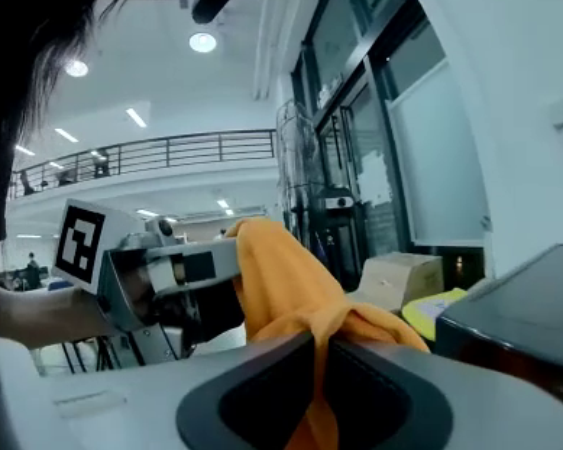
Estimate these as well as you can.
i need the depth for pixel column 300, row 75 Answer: Approximately 13.3 feet
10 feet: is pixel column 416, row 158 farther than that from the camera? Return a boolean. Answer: False
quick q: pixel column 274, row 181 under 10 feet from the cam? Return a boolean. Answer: False
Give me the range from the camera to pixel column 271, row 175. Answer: Approximately 16.6 feet
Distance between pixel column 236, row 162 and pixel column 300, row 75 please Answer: Approximately 7.6 feet
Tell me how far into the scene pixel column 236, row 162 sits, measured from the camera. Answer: Approximately 16.1 feet
